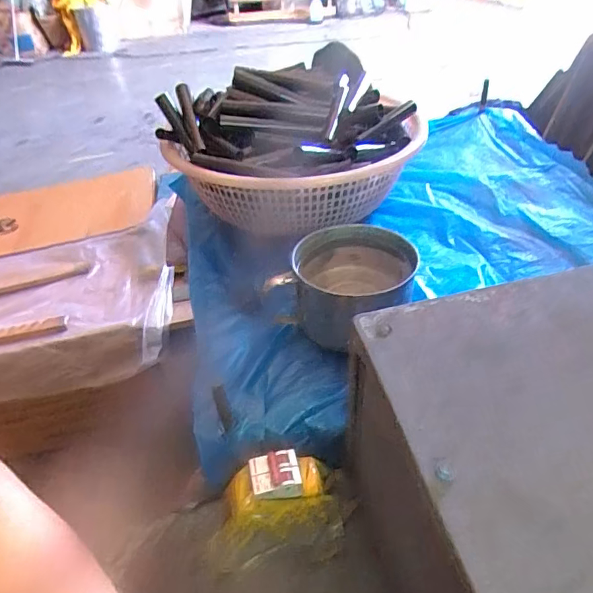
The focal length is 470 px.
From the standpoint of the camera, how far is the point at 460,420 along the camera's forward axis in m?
0.28

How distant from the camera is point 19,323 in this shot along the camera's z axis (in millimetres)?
1184

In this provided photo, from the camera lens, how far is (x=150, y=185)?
170.2 cm

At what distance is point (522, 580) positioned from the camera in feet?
0.73

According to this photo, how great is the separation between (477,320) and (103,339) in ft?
3.38

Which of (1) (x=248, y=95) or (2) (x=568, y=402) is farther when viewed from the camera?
(1) (x=248, y=95)

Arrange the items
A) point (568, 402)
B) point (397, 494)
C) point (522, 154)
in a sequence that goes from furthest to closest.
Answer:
point (522, 154) → point (397, 494) → point (568, 402)

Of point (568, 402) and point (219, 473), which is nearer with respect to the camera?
point (568, 402)

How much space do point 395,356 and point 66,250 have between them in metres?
1.34

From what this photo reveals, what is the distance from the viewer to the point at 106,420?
1.18m

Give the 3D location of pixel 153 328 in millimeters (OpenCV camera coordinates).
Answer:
(-352, 79, 1166)

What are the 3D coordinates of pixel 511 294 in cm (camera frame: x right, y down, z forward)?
(16.4, -0.1, 36.0)

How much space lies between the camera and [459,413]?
289mm

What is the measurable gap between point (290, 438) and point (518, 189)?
1.851ft

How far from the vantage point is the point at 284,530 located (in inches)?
17.58

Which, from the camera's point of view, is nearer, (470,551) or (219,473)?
(470,551)

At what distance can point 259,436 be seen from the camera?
0.47m

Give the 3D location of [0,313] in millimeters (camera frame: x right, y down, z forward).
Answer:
(-780, 44, 1246)

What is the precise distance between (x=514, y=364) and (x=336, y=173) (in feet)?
1.19

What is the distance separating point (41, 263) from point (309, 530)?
129.1 cm

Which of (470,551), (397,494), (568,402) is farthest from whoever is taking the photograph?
(397,494)

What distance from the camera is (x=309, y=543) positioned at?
0.45 meters

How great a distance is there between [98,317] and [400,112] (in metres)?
0.87
